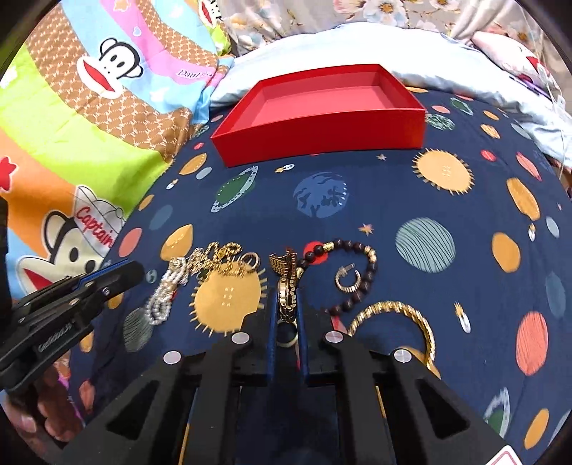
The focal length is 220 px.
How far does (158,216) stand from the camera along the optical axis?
25.9 centimetres

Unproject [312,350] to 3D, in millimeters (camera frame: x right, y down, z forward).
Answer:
(9, 38, 69)

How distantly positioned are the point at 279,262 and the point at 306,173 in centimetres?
10.5

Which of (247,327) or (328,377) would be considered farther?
(247,327)

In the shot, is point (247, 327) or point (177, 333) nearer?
point (247, 327)

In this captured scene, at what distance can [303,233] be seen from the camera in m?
0.18

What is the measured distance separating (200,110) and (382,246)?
0.48 meters

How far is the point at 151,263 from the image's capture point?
212 millimetres

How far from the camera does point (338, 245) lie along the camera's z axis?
165mm

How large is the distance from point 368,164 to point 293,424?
0.753ft

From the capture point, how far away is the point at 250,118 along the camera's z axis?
0.32m

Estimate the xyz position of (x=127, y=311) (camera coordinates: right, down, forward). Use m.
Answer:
(-0.172, 0.076, 0.184)

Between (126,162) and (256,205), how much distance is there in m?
0.28

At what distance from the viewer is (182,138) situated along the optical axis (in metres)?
0.38

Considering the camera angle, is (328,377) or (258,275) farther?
(258,275)

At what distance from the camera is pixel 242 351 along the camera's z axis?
6.7cm

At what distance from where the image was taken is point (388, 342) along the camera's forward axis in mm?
117
